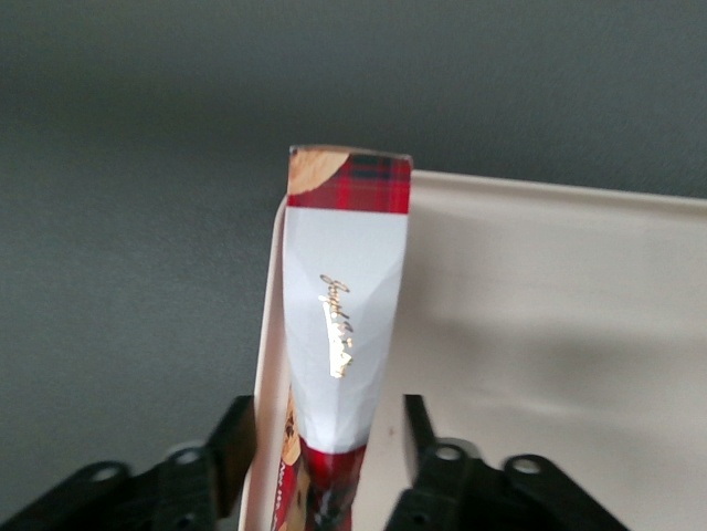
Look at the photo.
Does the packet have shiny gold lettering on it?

Yes, it does.

Camera-wise, the spot at 347,115 or the spot located at 341,333, which is closer?

spot located at 341,333

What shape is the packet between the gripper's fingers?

It is a long, narrow stick shape with a flat end.

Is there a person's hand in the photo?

No, there isn't.

